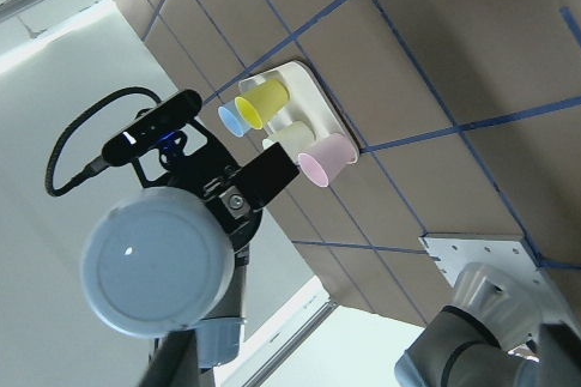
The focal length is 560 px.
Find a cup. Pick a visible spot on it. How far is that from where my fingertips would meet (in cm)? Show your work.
Where the fingertips would meet: at (364, 341), depth: about 16.0 cm
Cup: at (322, 162), depth: about 98.1 cm
Ahead = object depth - fingertip depth = 98.1 - 16.0 = 82.1 cm
Right of the fingertips: about -1.2 cm
Down from the fingertips: about -2.0 cm
Distance = sqrt(ahead^2 + right^2 + down^2) = sqrt(82.1^2 + (-1.2)^2 + (-2.0)^2) = 82.1 cm
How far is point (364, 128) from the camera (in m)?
0.966
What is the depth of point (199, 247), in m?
0.346
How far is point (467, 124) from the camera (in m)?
0.765
